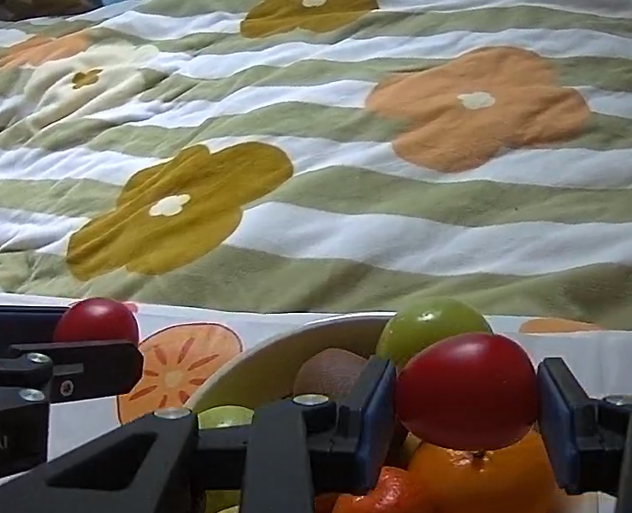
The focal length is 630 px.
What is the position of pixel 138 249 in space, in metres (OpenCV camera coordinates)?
(-0.212, -0.007, 0.737)

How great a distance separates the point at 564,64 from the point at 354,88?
299mm

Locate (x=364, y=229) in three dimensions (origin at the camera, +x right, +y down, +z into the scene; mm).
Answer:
(51, -29, 672)

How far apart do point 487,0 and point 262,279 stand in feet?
2.076

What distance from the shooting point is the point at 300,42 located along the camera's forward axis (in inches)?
39.88

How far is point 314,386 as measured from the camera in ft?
0.989

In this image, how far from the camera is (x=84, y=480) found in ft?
0.272

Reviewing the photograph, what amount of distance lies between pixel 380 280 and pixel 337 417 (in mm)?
526

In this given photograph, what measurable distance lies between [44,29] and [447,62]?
3.183 feet

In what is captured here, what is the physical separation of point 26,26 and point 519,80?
1.176m

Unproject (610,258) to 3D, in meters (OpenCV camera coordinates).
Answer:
(0.276, 0.004, 0.557)

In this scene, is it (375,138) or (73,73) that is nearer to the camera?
(375,138)

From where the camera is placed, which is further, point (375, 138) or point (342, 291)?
point (375, 138)

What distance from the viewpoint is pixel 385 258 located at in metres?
0.644

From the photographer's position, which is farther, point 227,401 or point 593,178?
point 593,178

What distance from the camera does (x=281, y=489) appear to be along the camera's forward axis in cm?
7.7

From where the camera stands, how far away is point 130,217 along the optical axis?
0.793 metres

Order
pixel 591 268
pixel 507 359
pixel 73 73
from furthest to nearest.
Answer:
pixel 73 73 > pixel 591 268 > pixel 507 359

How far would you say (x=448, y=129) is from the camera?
0.762 metres

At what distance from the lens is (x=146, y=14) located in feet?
4.030

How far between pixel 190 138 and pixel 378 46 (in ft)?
1.046

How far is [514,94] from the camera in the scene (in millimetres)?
789

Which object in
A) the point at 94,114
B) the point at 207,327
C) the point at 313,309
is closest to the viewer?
the point at 207,327
